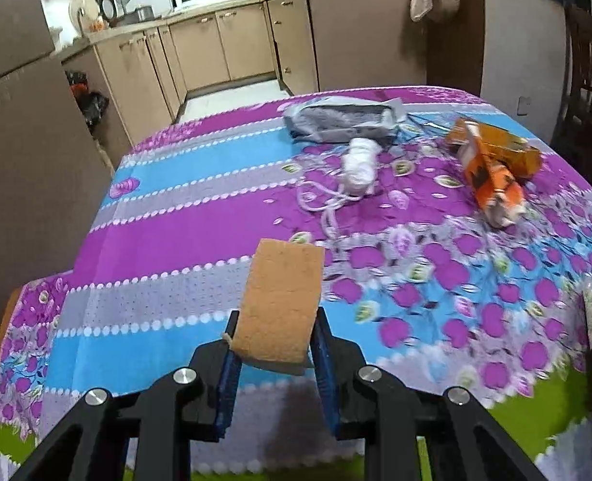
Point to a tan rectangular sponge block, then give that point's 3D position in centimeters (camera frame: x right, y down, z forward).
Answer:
(281,304), at (-0.5, 2.1, 9.8)

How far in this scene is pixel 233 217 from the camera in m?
0.24

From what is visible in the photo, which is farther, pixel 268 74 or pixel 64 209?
pixel 268 74

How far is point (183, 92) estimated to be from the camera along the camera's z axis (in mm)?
2153

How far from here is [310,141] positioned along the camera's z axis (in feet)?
1.03

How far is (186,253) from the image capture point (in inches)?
8.58

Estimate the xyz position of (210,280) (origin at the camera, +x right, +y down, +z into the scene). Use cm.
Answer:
(-5.9, 2.7, 19.7)

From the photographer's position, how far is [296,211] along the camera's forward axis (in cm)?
23.7

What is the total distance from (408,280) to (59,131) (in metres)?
0.77

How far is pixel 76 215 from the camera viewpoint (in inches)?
22.52

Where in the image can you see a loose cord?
[360, 164]

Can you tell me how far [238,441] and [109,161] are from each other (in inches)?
51.16

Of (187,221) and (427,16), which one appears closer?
(187,221)

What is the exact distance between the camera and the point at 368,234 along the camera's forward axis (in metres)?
0.21

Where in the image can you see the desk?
[188, 229]

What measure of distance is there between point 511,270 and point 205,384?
20.8cm

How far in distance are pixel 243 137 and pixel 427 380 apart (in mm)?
320

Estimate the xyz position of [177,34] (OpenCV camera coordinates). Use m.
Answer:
(-0.963, -1.755, 1.899)

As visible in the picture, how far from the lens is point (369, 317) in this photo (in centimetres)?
16.6

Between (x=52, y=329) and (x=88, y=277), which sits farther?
(x=52, y=329)
